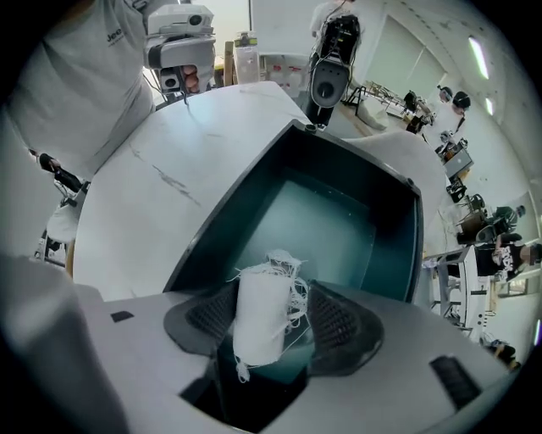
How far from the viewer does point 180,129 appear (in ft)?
0.750

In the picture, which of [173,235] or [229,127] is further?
[229,127]

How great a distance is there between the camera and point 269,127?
22.1cm

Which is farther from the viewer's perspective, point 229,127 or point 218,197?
point 229,127

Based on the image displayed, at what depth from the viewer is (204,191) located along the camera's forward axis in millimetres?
166

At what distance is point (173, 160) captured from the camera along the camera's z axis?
0.190 metres

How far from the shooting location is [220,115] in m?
0.244

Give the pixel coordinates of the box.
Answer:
(228, 203)

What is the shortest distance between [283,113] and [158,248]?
353 mm

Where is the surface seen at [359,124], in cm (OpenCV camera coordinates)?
(159.1, -174.4, 176.9)

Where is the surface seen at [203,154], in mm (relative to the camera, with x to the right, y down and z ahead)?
(-120, -111, 192)

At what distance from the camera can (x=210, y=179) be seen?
0.568ft

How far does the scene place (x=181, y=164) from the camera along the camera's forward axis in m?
0.185

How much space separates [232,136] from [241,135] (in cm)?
1.8

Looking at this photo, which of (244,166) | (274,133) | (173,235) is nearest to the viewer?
(173,235)

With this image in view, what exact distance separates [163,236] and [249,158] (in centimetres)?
17.1

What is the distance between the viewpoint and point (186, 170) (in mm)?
180

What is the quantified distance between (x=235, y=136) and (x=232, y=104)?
0.168 meters
